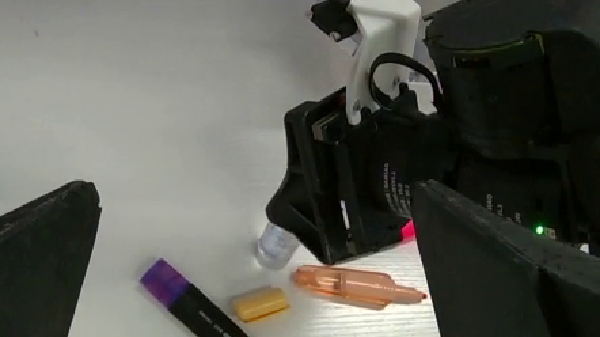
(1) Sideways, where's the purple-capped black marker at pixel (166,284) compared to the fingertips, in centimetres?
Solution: 7.7 cm to the left.
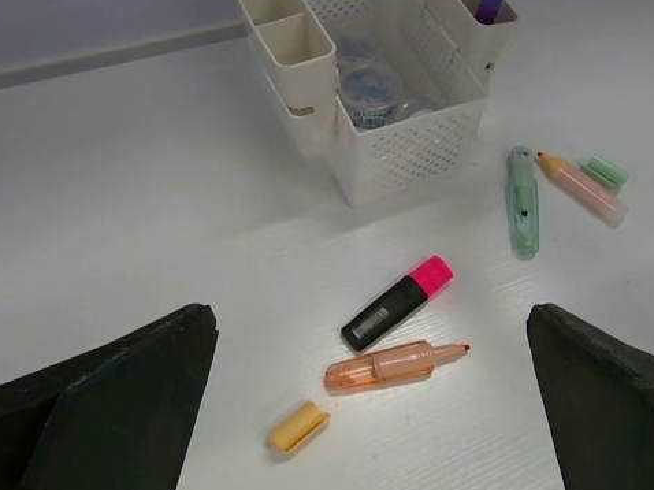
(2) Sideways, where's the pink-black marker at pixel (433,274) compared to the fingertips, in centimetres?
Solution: 4.3 cm to the right.
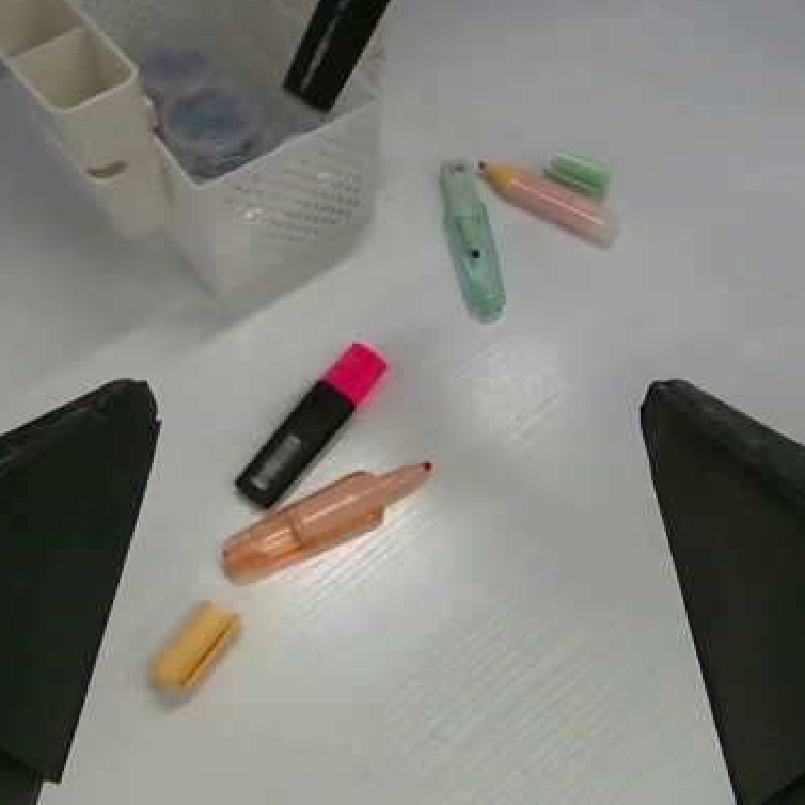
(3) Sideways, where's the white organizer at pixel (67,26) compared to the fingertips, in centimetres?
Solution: 18.3 cm to the left.
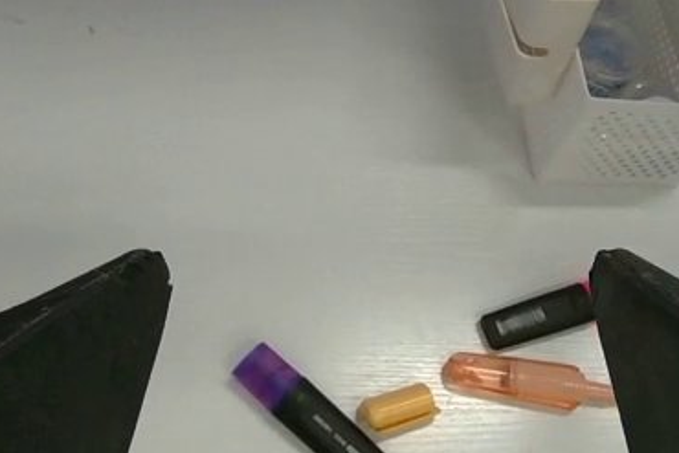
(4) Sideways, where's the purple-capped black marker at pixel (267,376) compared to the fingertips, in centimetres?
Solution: 7.1 cm to the left.
